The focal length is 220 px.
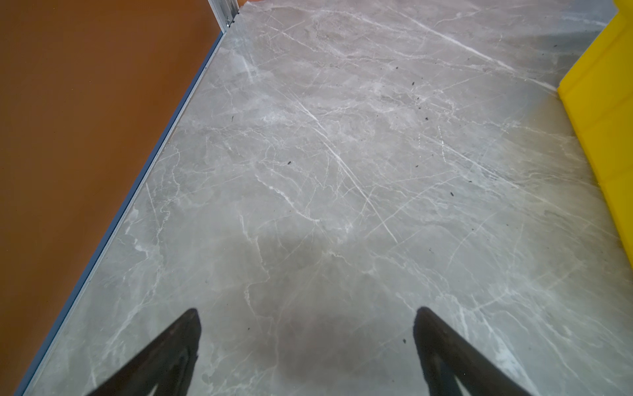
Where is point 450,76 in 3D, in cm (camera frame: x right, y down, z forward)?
(15.8, -12.5, 25.1)

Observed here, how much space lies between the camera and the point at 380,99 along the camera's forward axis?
25.4 centimetres

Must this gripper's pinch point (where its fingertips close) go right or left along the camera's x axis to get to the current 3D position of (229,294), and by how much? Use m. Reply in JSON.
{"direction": "left", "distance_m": 0.067}

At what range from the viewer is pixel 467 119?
0.221 m

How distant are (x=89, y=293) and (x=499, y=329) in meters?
0.336

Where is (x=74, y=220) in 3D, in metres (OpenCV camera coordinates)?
(-0.275, 0.029, 0.257)

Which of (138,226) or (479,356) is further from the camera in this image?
(138,226)

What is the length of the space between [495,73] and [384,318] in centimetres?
26.9

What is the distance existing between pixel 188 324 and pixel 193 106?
0.300 metres

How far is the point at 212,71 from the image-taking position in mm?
340

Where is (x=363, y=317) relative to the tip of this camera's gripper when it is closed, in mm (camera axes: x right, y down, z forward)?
(39, 32, 66)

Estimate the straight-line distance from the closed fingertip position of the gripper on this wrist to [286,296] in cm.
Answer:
8.7

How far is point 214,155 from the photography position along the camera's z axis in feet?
0.849

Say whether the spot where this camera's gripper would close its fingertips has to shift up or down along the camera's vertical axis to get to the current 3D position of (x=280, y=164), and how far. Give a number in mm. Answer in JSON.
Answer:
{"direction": "up", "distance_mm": 80}

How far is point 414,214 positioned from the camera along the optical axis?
187 millimetres

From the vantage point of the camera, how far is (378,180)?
8.20 inches

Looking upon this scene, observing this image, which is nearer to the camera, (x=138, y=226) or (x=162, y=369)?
(x=162, y=369)

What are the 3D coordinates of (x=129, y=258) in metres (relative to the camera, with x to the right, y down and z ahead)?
(-0.177, 0.058, 0.216)

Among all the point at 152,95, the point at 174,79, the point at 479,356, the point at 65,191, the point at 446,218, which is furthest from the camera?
the point at 174,79

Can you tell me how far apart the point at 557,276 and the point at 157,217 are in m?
0.341

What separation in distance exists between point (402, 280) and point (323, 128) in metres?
0.163

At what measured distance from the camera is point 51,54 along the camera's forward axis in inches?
9.08

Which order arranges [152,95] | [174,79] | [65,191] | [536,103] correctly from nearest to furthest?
[536,103], [65,191], [152,95], [174,79]

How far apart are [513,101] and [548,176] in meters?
0.083

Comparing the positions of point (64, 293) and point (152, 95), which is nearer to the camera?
point (64, 293)

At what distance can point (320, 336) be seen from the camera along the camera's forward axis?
6.29 inches

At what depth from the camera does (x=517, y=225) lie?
6.70 inches
